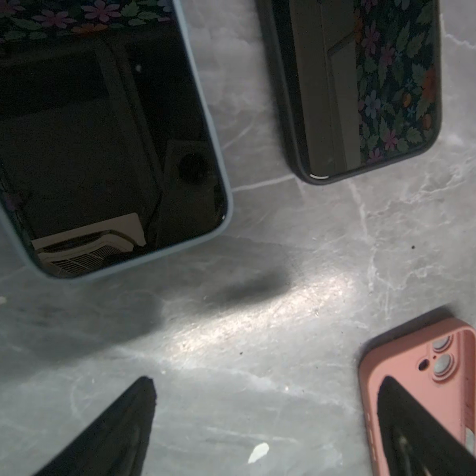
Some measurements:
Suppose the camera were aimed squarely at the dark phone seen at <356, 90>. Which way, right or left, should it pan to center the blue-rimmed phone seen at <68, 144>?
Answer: left
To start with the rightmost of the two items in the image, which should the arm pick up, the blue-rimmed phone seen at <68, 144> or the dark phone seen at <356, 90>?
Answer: the dark phone
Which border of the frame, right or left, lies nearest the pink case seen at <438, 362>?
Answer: right
